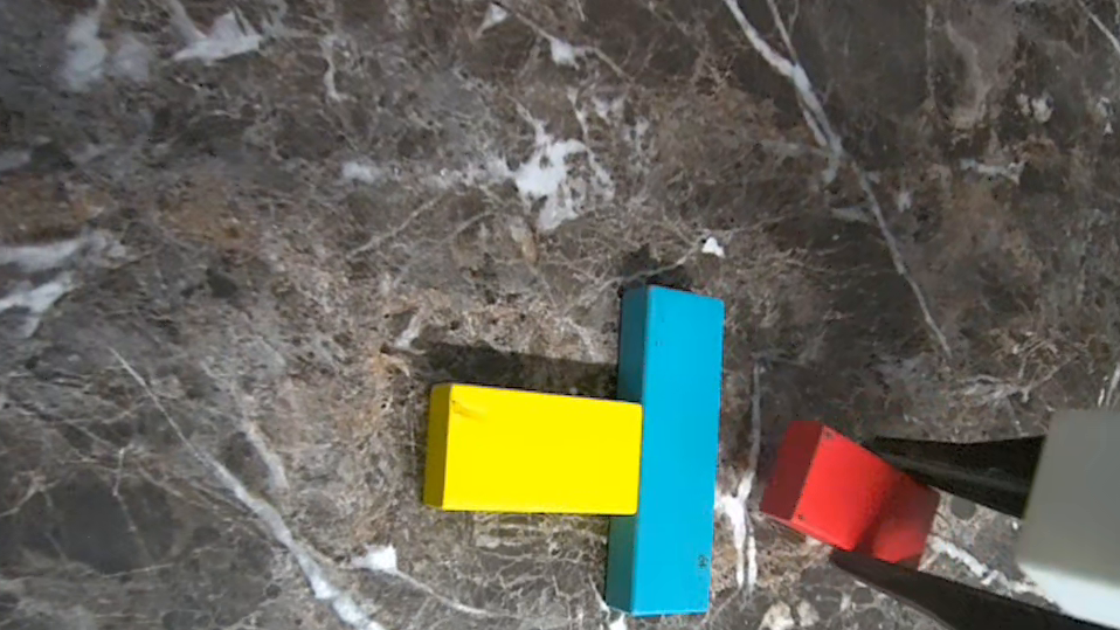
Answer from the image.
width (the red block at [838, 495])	30 millimetres
